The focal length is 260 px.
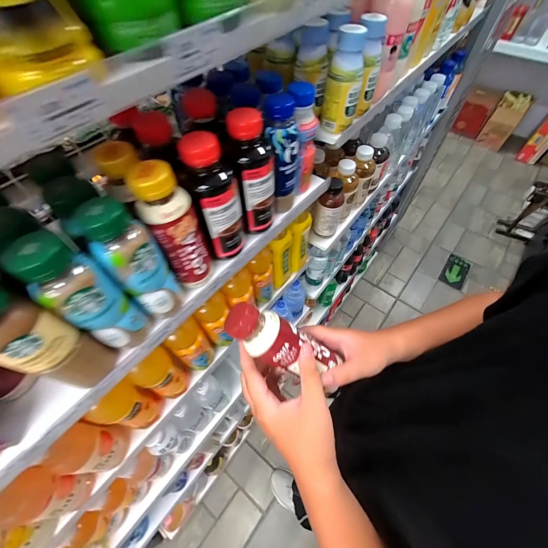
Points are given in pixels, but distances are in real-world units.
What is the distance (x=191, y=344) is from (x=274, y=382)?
0.579 feet

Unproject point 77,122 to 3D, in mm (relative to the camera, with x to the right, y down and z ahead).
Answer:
(-127, -98, 171)

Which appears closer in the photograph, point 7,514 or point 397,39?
point 7,514

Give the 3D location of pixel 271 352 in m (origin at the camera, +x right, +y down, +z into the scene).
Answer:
(-0.003, 0.087, 0.290)

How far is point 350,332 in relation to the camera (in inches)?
14.41

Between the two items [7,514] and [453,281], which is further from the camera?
[453,281]

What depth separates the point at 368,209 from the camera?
0.965 meters

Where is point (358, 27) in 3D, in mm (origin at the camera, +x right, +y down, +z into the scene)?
(116, -338, 363)

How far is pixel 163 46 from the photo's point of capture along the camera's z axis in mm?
186

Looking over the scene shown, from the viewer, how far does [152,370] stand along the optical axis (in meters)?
0.396

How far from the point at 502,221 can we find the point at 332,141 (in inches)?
93.87

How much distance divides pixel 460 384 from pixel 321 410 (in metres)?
0.148

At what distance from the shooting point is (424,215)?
2074 millimetres

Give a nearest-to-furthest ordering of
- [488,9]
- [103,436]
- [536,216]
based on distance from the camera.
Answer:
[103,436]
[488,9]
[536,216]

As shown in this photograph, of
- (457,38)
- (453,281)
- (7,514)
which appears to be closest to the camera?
(7,514)

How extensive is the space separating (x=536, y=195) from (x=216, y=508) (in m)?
2.617

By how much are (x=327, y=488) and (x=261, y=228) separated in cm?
33.7

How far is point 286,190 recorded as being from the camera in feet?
1.376

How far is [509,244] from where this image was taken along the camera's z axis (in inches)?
78.51

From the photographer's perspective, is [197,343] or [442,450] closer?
[442,450]

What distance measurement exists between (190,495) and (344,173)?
1.248 metres

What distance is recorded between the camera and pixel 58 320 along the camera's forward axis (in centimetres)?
23.8

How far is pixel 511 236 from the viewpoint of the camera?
2.033m
